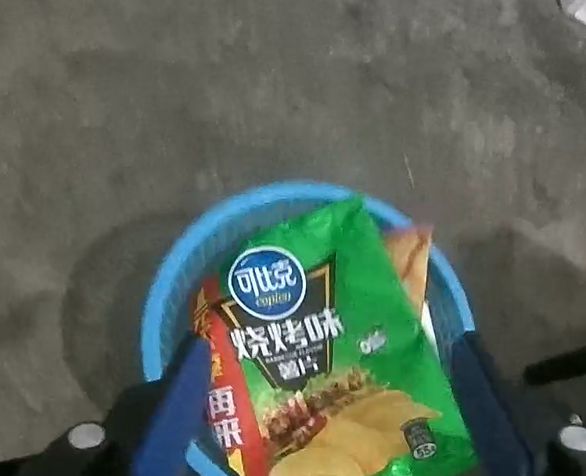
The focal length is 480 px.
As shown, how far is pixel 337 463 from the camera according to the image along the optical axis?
0.277 metres

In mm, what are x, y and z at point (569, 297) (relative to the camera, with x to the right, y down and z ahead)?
(442, 99, 682)

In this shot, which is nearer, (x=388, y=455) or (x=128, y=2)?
(x=388, y=455)

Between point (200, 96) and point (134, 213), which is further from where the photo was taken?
point (200, 96)

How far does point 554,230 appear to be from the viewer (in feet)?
2.374

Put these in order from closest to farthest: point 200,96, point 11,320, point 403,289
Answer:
point 403,289
point 11,320
point 200,96

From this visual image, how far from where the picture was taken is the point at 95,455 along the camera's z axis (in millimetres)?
76

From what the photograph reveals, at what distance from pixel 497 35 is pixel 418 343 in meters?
0.835

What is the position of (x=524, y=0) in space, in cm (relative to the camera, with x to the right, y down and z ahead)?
(57.1, -59.2, 99.4)

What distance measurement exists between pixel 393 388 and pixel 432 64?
2.186 feet

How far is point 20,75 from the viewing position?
59.1 centimetres

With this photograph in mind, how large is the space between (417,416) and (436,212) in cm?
44.1

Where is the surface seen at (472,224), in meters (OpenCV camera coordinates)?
(0.267, -0.019, 0.684)

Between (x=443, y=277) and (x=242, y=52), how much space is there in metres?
0.490

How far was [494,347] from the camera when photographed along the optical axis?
2.025 ft

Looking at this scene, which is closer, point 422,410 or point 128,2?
point 422,410

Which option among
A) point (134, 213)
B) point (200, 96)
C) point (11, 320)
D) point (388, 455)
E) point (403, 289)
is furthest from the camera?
point (200, 96)

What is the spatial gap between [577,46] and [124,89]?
1.047 metres

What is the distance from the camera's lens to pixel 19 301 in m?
0.490

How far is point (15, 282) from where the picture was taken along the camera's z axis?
0.496 meters

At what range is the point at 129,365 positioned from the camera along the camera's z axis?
50.0 centimetres

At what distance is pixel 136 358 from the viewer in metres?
0.504

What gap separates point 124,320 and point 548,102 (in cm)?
86.5
